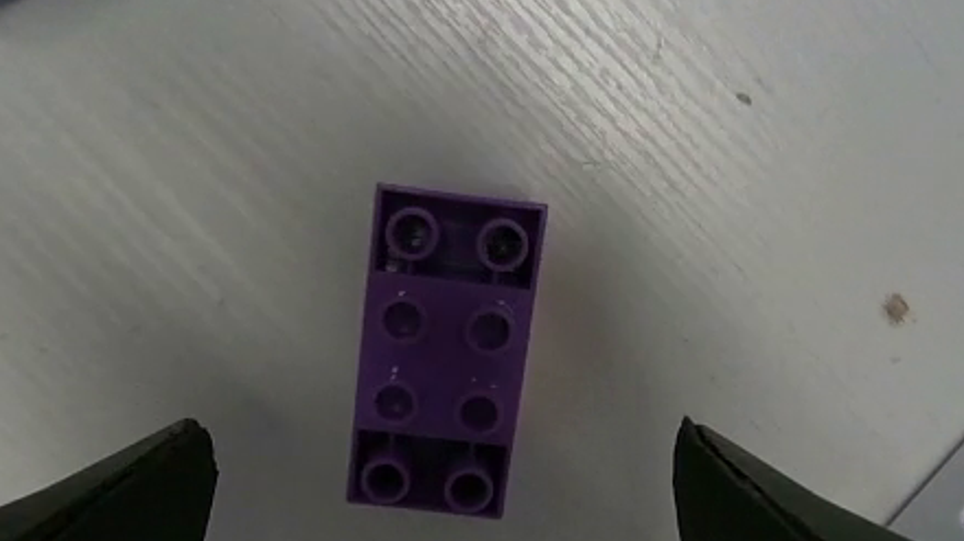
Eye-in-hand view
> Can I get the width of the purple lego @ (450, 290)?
In reality, the purple lego @ (450, 290) is 3.1 centimetres wide.
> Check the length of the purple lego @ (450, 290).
Along its longest axis, the purple lego @ (450, 290) measures 6.1 centimetres.
